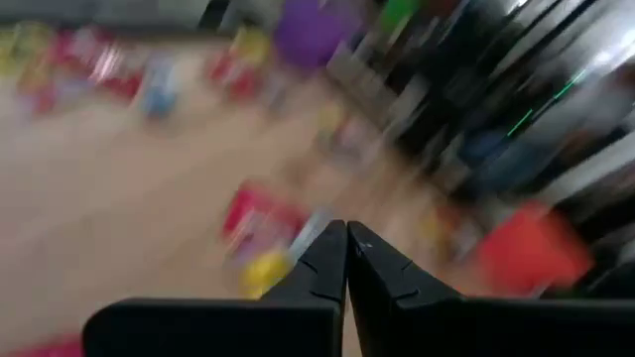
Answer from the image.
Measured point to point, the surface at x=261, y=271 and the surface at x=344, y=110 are 476 millimeters apart.
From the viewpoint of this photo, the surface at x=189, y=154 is 343 millimeters away.
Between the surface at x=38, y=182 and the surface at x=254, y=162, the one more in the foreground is the surface at x=38, y=182.
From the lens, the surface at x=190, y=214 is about 298 millimeters away.
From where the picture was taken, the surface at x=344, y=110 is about 696 millimeters away.
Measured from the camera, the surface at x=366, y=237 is 89 millimeters away.
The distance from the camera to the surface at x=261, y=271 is 296 millimeters.
